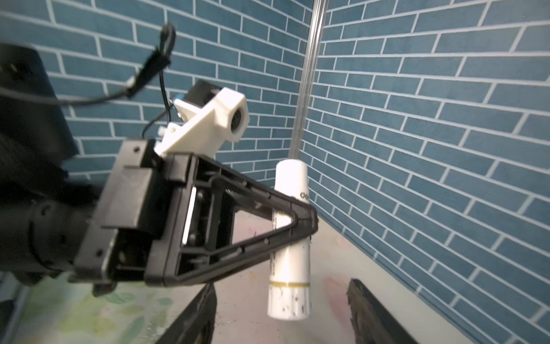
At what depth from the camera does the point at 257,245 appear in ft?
0.349

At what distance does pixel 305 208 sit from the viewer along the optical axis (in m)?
0.119

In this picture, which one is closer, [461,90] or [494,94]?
[494,94]

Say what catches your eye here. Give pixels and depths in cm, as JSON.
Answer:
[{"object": "white cylindrical plastic tube", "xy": [290, 253], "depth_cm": 11.2}]

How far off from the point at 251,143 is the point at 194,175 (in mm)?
622

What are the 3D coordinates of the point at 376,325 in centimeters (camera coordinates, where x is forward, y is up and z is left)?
(6.7, -4.7, -3.3)

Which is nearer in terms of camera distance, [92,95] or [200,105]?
[200,105]

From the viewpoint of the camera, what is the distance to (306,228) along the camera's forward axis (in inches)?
4.50

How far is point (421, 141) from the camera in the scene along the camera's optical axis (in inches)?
18.51

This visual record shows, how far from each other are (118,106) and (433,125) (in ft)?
2.446

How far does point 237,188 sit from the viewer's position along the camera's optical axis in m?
0.117

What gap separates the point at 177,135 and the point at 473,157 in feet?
1.772

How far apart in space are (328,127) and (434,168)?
1.121 feet

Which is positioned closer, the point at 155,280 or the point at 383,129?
the point at 155,280

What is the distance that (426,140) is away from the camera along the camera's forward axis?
0.463 metres

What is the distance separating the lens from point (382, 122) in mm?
542

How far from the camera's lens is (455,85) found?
411 millimetres

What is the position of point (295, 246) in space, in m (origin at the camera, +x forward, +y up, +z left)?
(0.114, -0.037, -0.009)
